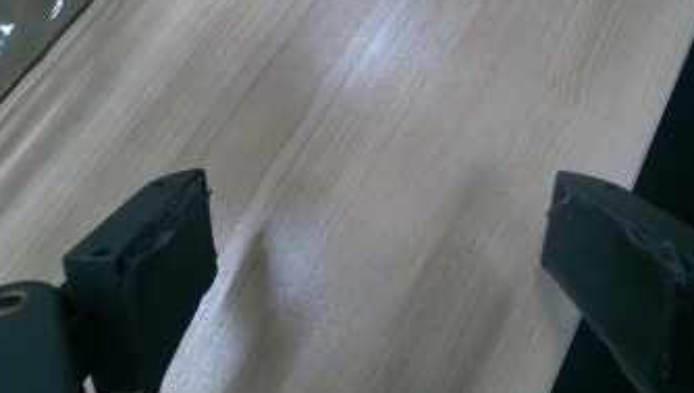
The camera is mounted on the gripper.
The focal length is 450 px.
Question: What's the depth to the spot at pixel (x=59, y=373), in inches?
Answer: It's roughly 2.1 in from the lens.

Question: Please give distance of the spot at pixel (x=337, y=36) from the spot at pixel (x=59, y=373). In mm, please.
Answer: Just about 114 mm.

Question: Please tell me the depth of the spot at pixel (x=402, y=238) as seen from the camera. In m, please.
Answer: It's 0.117 m away.

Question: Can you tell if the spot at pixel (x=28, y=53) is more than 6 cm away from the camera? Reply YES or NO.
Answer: YES.

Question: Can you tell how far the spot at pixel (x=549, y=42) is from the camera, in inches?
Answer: It's about 5.3 in away.

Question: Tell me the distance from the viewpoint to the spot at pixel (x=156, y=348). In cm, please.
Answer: Maybe 7.6 cm.

